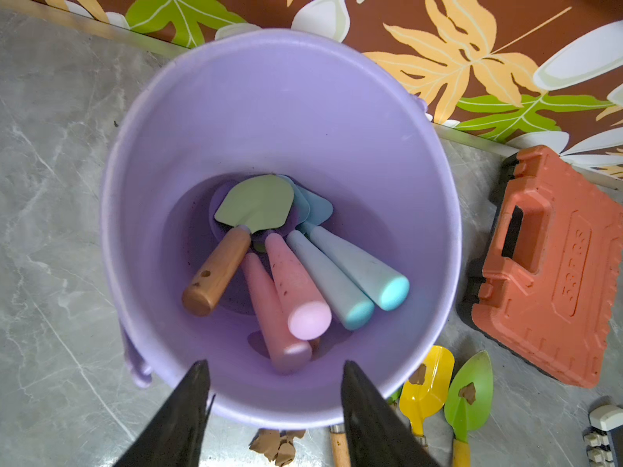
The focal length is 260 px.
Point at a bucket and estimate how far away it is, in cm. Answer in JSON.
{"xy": [144, 161], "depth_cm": 14.3}
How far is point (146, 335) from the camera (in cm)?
11.9
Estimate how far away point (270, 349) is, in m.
0.15
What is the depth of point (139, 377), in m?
0.12
